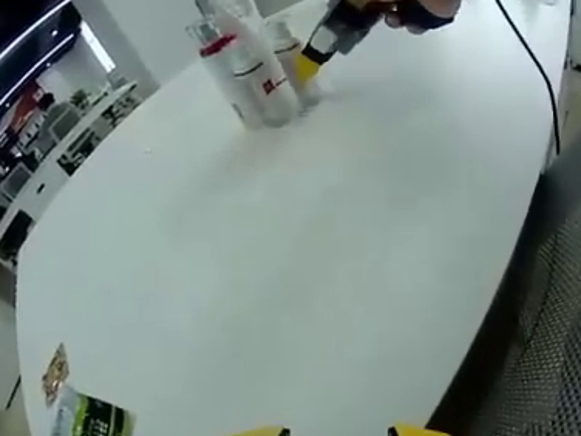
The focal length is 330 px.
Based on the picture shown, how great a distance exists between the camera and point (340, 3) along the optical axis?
0.835ft

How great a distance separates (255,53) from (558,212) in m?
0.336

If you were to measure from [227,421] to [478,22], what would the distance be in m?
0.672

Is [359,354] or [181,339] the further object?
[181,339]

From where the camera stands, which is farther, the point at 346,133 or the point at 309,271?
the point at 346,133

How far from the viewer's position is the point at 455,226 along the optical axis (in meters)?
0.197

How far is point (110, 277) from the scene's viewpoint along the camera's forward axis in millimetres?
349

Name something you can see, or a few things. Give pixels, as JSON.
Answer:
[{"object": "black cable", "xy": [547, 82]}]

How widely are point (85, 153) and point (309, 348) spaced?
4.652 metres

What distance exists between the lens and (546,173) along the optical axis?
19.2 cm

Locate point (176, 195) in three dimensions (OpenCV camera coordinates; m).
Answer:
(-0.141, -0.032, 0.390)

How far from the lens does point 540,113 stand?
236 mm

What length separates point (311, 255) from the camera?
0.232 metres

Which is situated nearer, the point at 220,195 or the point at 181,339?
the point at 181,339

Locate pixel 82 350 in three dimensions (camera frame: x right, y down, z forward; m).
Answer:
(-0.240, 0.131, 0.291)

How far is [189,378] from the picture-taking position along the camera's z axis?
20.7 cm

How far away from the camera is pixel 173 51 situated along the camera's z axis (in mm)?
2445

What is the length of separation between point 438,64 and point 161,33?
8.927 feet
